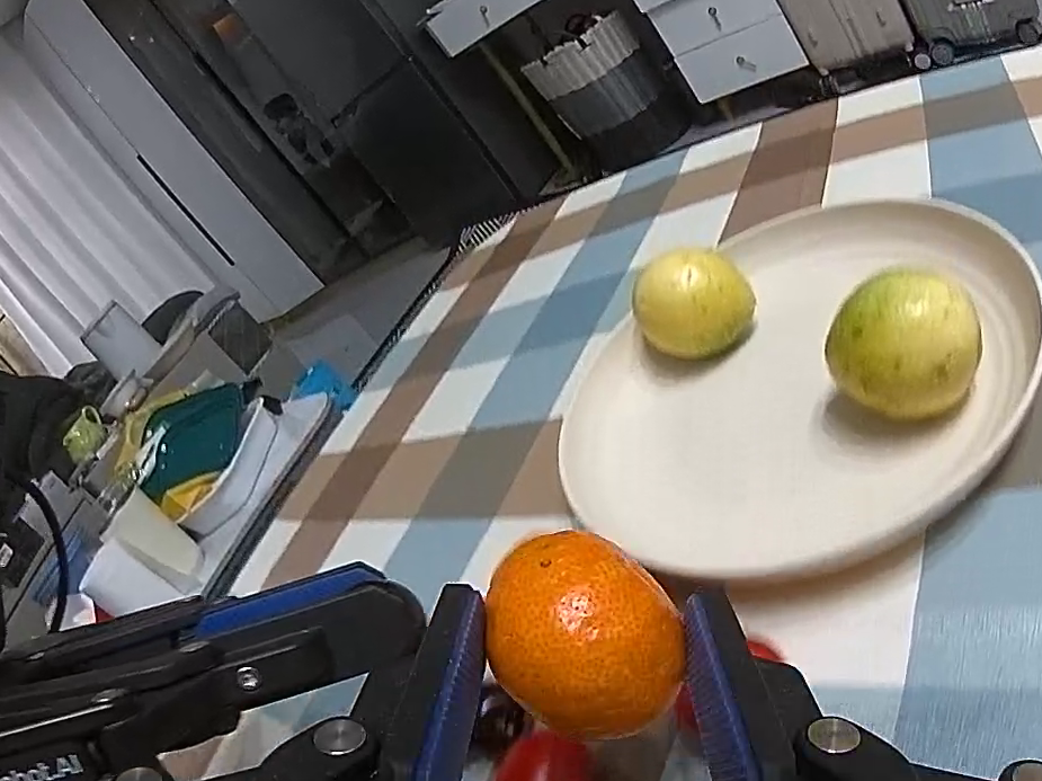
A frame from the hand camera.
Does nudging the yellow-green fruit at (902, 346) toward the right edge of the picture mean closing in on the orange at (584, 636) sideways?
no

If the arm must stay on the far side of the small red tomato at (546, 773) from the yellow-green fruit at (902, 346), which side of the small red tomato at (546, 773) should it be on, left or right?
left

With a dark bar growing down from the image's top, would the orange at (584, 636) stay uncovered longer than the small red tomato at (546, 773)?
no

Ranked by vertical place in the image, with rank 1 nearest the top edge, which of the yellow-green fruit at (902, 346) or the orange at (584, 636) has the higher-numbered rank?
the orange

